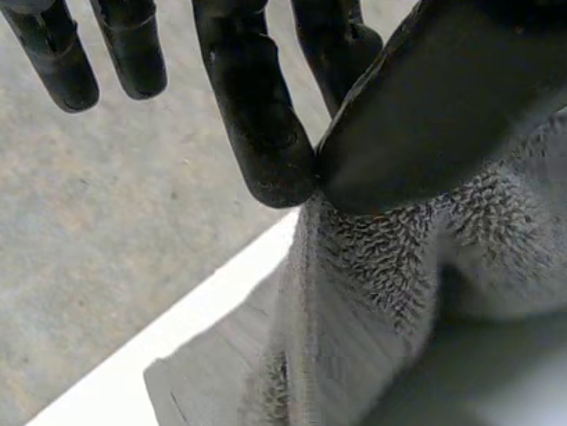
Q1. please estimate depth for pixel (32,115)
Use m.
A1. Roughly 0.583 m

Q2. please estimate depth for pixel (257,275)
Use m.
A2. Roughly 0.541 m

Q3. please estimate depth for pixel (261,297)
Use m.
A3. Roughly 0.483 m

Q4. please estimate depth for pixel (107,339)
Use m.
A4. Roughly 0.622 m

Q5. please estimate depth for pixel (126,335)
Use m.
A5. Roughly 0.627 m

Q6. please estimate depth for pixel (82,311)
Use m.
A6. Roughly 0.612 m

